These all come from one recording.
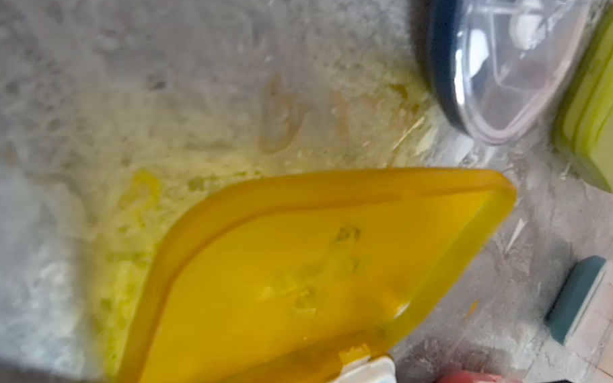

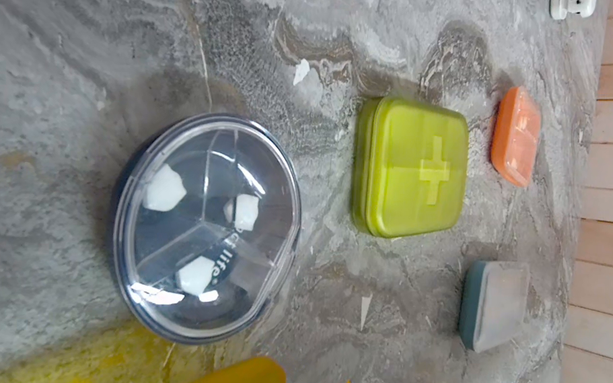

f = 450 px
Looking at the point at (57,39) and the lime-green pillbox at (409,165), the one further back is the lime-green pillbox at (409,165).
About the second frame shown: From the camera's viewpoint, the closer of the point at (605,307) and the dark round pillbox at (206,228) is the dark round pillbox at (206,228).
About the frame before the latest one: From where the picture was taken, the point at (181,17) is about 8.2 centimeters away.
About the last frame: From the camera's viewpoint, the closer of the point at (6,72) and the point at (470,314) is the point at (6,72).
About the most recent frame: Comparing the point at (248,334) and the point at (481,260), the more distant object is the point at (481,260).
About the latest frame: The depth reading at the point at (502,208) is 40.4 centimeters.
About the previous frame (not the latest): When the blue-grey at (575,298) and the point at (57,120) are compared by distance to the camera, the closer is the point at (57,120).
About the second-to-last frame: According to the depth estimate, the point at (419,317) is 16.4 centimeters from the camera.
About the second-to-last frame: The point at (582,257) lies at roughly 32.7 centimeters from the camera.
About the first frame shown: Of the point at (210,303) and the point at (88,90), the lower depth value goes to the point at (88,90).
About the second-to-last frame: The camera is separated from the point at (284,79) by 10.0 centimeters.
